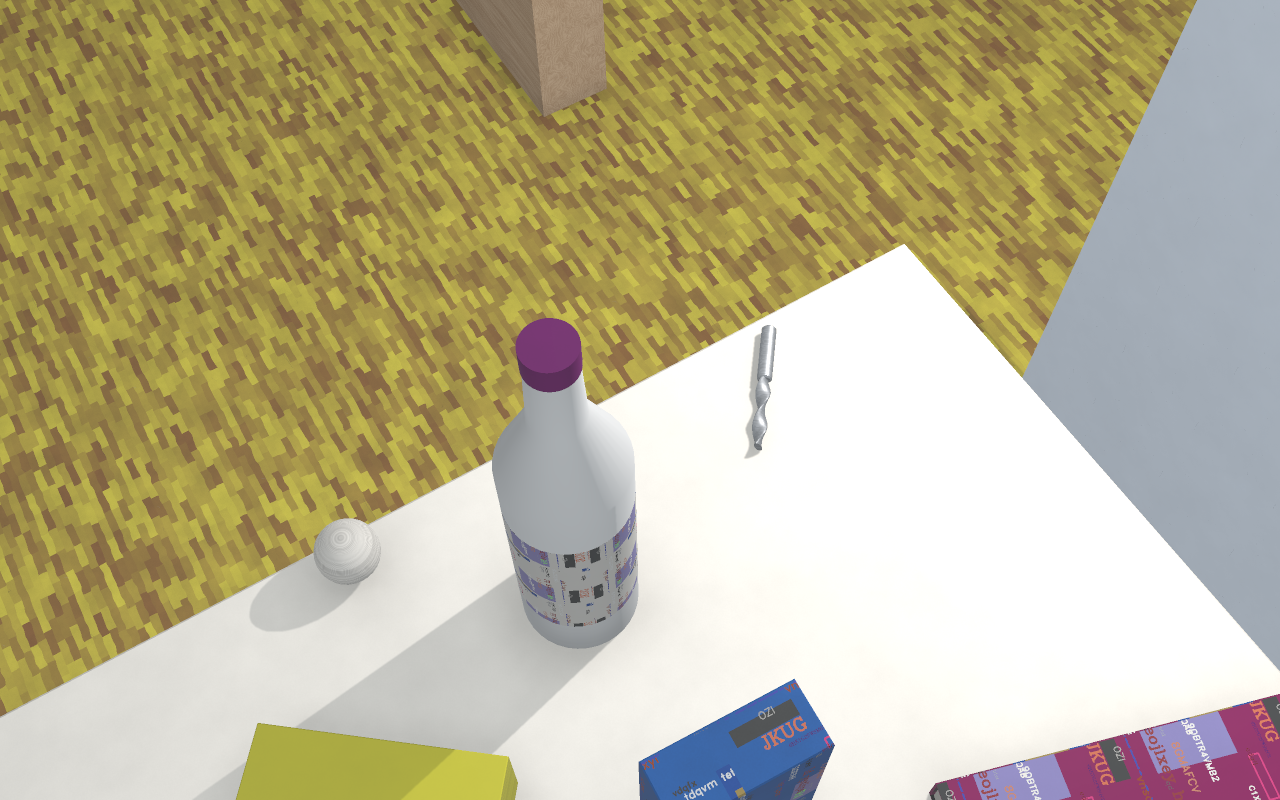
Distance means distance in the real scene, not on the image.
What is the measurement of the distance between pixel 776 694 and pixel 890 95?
1613 mm

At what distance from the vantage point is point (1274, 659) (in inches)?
50.40

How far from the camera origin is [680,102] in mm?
2095

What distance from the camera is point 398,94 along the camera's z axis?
210.9cm

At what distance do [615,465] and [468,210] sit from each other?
136.7 centimetres

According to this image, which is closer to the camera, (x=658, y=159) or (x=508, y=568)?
(x=508, y=568)

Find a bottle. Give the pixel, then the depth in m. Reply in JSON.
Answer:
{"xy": [567, 496], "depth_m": 0.674}

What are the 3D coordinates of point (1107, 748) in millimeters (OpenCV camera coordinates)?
(278, 207, 789)

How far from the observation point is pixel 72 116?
82.40 inches

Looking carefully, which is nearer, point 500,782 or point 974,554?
point 500,782

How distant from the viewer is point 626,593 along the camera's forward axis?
809 millimetres

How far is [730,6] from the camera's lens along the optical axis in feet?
7.219

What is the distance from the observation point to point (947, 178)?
6.603 feet

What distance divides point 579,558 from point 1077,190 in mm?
1505

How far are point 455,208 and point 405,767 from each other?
1.346 metres

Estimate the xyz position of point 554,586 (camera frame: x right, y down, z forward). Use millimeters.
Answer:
(-49, 107, 760)

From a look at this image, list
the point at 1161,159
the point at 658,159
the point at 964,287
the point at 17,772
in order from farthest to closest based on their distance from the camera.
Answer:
1. the point at 658,159
2. the point at 964,287
3. the point at 1161,159
4. the point at 17,772

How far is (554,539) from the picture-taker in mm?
701
